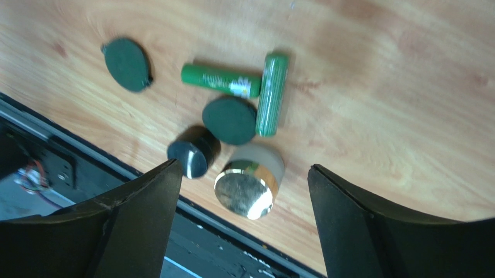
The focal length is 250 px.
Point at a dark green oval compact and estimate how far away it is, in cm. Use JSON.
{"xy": [126, 58], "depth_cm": 23.6}
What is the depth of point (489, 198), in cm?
19.5
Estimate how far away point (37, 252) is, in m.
0.05
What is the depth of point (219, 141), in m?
0.26
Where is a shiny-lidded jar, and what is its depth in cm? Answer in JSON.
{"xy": [248, 180], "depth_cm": 20.8}
